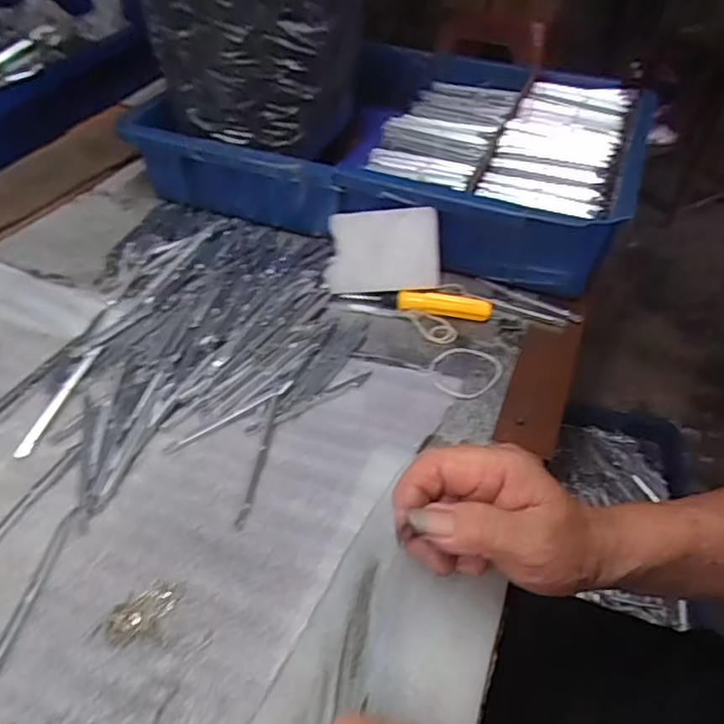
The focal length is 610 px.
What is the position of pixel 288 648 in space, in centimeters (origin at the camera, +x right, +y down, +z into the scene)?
(-3.4, 13.4, 28.5)

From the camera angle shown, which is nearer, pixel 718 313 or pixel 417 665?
pixel 417 665

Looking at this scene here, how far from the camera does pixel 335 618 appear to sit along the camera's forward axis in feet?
0.98

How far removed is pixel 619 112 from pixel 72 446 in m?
0.52

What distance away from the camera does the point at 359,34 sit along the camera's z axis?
1.779 ft

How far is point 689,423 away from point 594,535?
1.01m

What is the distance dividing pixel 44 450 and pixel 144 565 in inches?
4.08

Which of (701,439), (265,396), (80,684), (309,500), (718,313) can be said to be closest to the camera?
(80,684)

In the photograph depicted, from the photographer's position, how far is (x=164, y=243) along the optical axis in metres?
0.50

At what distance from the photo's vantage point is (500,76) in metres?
0.59

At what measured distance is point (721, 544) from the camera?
0.983 feet

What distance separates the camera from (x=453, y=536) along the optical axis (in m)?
0.26

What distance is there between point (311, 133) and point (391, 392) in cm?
27.0

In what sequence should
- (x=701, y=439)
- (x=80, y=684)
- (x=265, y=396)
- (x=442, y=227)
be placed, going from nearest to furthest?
1. (x=80, y=684)
2. (x=265, y=396)
3. (x=442, y=227)
4. (x=701, y=439)

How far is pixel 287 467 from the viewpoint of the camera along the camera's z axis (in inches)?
14.29

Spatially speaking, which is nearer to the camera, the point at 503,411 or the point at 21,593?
the point at 21,593

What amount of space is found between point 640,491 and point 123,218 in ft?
2.92

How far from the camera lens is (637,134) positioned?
20.21 inches

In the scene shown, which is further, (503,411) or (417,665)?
(503,411)

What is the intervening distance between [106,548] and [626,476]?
0.92m

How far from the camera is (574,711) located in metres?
0.36

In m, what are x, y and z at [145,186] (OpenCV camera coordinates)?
(-0.204, -0.166, 0.576)

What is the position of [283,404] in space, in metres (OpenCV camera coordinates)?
(-0.050, 0.027, 0.393)
